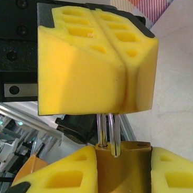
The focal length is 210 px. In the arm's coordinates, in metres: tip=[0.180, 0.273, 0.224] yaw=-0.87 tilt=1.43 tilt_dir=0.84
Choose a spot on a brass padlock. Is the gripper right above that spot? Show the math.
Brass padlock: at (123, 178)
Where the gripper would land: (123, 159)
Offset right in the picture ≈ 0.002 m
Offset up in the picture ≈ -0.010 m
Picture right, in the arm's axes = (cos(yaw), sin(yaw)) = (cos(-0.87), sin(-0.87)) = (0.645, -0.764)
Picture up, in the arm's axes = (-sin(yaw), cos(yaw)) = (0.764, 0.645)
Move = offset right × picture right + offset up × picture up = 0.002 × (0.645, -0.764) + (-0.010) × (0.764, 0.645) = (-0.006, -0.008) m
Goal = tip + move = (0.180, 0.273) + (-0.006, -0.008) = (0.174, 0.265) m
Length of the move = √((-0.006)² + (-0.008)²) = 0.010 m
Lined up (within 0.02 m)? 0.010 < 0.02, so yes
